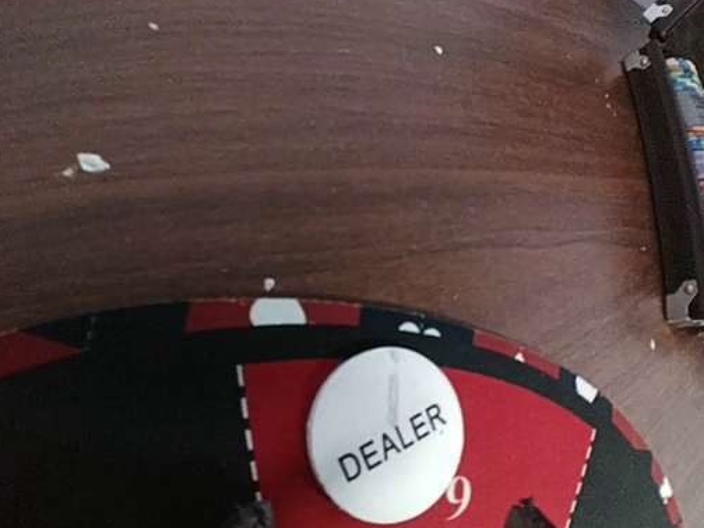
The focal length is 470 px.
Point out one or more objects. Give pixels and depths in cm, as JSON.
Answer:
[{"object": "red-and-black mat", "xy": [541, 484], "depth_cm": 14.2}]

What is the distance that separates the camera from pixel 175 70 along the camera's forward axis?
0.120 m

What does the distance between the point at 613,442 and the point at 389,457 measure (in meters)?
0.116

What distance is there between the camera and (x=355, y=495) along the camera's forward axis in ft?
0.357

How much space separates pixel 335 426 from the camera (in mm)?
111

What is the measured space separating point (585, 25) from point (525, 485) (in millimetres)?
295

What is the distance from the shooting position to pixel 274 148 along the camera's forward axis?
5.07 inches

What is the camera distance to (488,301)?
15.4 centimetres

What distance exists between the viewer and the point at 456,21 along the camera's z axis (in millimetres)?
190

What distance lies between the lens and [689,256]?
0.214m

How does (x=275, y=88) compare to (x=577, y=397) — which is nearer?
(x=275, y=88)

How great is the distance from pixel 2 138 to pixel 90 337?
55 mm

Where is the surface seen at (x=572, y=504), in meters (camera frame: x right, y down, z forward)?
(0.082, 0.090, 0.147)

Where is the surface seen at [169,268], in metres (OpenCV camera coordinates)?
(-0.044, 0.001, 0.107)

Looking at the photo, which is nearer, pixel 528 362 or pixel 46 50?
pixel 46 50

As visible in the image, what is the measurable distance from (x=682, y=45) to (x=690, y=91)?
0.171ft

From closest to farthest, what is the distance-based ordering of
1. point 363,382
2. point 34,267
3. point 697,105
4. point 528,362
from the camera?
point 34,267 < point 363,382 < point 528,362 < point 697,105

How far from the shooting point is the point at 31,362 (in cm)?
8.4
